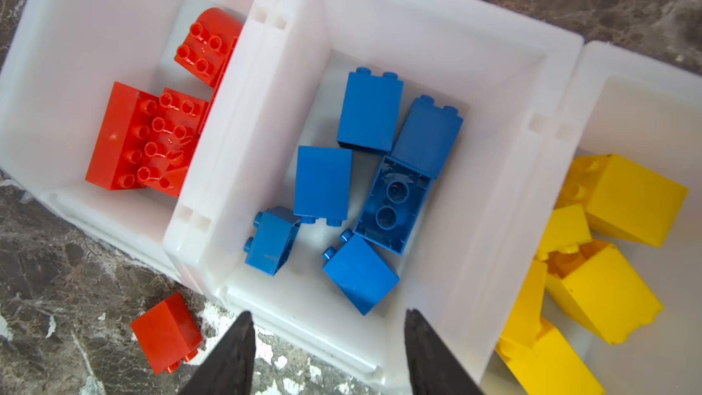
If the blue lego @ (x=356, y=268) and the yellow lego @ (x=598, y=288) were both pushed rightward across the camera's view, which of the yellow lego @ (x=598, y=288) or the blue lego @ (x=356, y=268) would be in the lead?
Answer:
the yellow lego
One person says the yellow lego @ (x=598, y=288) is left of the blue lego @ (x=356, y=268) in the camera view; another says right. Which word did the correct person use: right or left?
Answer:
right
